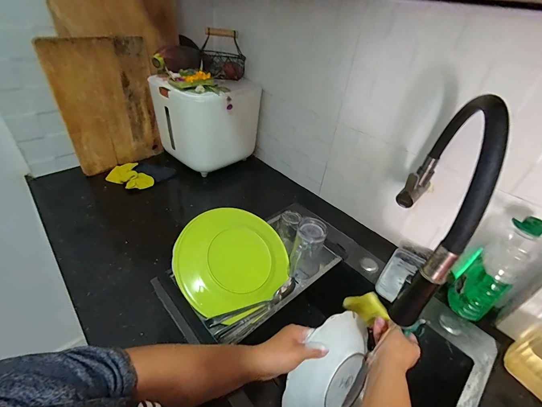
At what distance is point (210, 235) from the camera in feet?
1.83

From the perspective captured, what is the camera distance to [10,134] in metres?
0.71

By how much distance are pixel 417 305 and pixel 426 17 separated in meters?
0.49

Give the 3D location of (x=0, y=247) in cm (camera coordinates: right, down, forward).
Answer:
(-83.8, 13.7, 83.2)

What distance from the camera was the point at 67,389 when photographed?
0.23 meters

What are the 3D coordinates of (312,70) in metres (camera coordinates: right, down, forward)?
(0.108, -0.347, 0.705)

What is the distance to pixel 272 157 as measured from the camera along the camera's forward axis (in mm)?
848

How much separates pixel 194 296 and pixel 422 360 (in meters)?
0.46

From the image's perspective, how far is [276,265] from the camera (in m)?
0.59

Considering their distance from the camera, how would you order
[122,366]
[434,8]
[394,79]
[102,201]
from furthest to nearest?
[102,201] > [394,79] > [434,8] > [122,366]

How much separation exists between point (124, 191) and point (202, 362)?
0.55 metres

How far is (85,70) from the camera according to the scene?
0.66 m

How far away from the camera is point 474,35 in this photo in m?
0.44

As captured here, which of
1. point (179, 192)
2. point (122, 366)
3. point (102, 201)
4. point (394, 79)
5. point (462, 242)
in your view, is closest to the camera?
point (462, 242)

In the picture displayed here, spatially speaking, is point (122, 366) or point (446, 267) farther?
point (122, 366)

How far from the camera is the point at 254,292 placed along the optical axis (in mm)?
539

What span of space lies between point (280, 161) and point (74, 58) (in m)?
0.58

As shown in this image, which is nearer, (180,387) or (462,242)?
(462,242)

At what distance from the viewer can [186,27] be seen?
33.85 inches

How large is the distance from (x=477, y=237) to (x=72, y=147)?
40.29 inches

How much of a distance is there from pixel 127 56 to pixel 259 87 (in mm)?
367

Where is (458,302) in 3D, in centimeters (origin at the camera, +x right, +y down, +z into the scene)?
(36.8, 19.4, 52.8)

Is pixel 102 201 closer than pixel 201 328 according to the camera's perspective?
No
